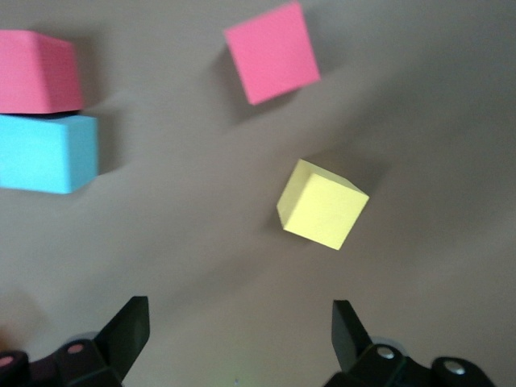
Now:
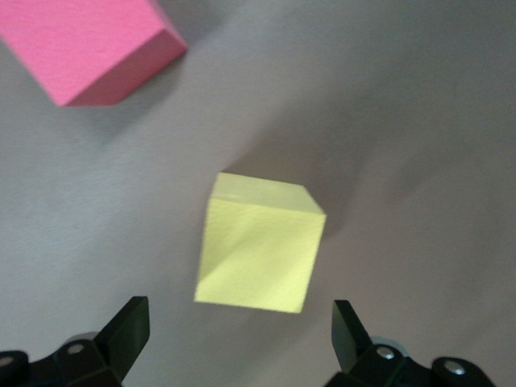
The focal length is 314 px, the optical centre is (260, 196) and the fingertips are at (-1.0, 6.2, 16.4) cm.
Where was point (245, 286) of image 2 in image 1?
[313, 228]
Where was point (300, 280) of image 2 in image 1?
[344, 230]
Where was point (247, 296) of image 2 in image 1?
[313, 233]
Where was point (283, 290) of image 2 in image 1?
[333, 235]
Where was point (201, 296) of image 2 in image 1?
[288, 227]
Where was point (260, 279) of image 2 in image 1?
[323, 225]
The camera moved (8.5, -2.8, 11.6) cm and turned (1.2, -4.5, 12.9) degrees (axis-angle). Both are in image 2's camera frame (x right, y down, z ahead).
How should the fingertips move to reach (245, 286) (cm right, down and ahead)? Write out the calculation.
Match in image 1: (313, 228)
Lens distortion: small
With the camera's turn undone = (313, 228) rotated by (-1.2, 4.5, -12.9) degrees = (345, 220)
Disparity in x = 345 − 245 = 100 px
Pixels from centre = 345 − 260 = 85 px
Depth = (focal length × move right − pixels from centre × move ahead) / disparity = (314 × 8.5 − 85 × 11.6) / 100 = (2669 − 986) / 100 = 1683 / 100 = 16.8 cm
Right of the camera = (x − centre x) × depth / focal length = (245 − 260) × 16.8 / 314 = -0.8 cm
Down from the camera = (y − centre y) × depth / focal length = (286 − 196) × 16.8 / 314 = 4.8 cm
Offset = (right, down, depth) − fingertips = (-0.8, 4.8, 16.8) − (-1.0, 6.2, 16.4) = (0.2, -1.4, 0.4) cm
Would closing now pinch that exact spot? maybe
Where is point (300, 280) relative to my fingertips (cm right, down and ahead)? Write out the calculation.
Match in image 1: (344, 230)
Lens distortion: small
With the camera's turn undone = (344, 230) rotated by (-1.2, 4.5, -12.9) degrees = (377, 215)
Disparity in x = 377 − 300 = 77 px
Pixels from centre = 377 − 260 = 117 px
Depth = (focal length × move right − pixels from centre × move ahead) / disparity = (314 × 8.5 − 117 × 11.6) / 77 = (2669 − 1357.2) / 77 = 1311.8 / 77 = 17.0 cm
Right of the camera = (x − centre x) × depth / focal length = (300 − 260) × 17.0 / 314 = 2.2 cm
Down from the camera = (y − centre y) × depth / focal length = (280 − 196) × 17.0 / 314 = 4.5 cm
Offset = (right, down, depth) − fingertips = (2.2, 4.5, 17.0) − (-1.0, 6.2, 16.4) = (3.2, -1.7, 0.6) cm
Would closing now pinch that exact spot? maybe
